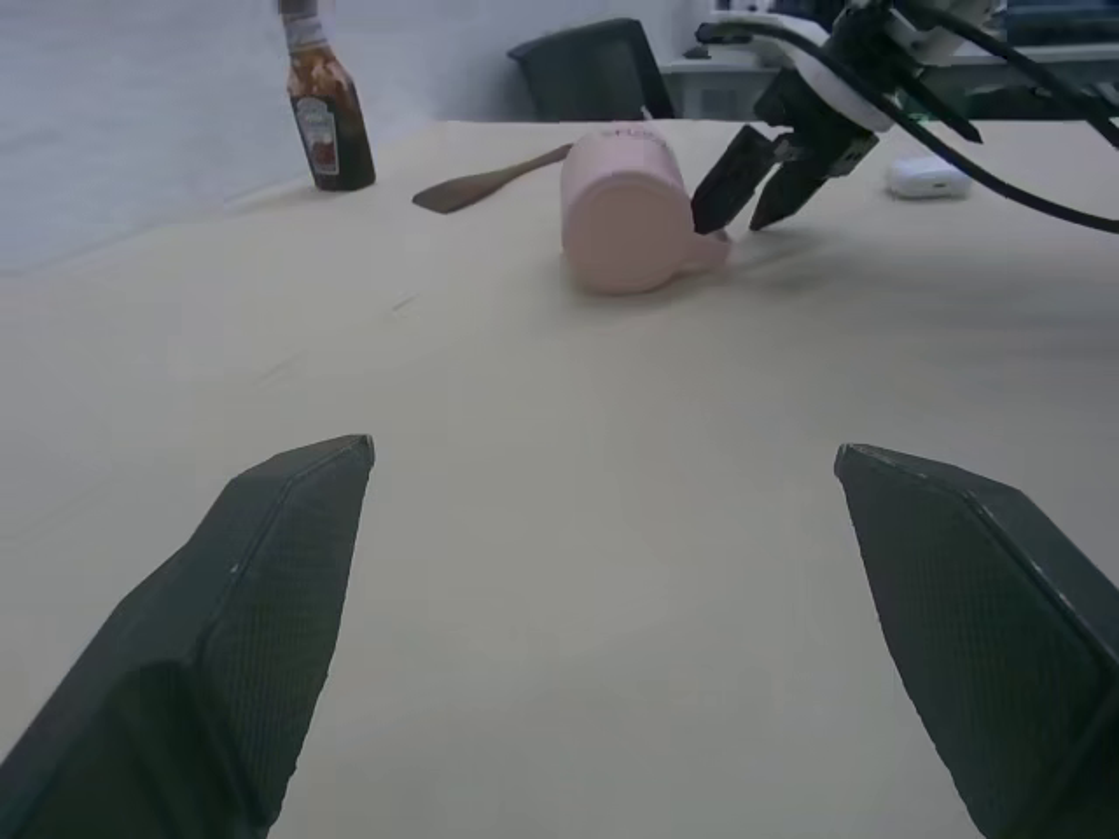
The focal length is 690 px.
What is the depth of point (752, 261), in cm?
43.9
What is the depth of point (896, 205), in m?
0.49
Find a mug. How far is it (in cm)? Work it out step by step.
Pixel: (632, 236)
Edges: (605, 129), (660, 285)
Size in the image = √((660 - 605)² + (285 - 129)²) = 165 px
Actual size ≈ 10.2 cm
Distance from the camera = focal length × actual size / size in the image = 690 × 10.2 / 165 = 42.7 cm
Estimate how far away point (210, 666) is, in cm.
5.8
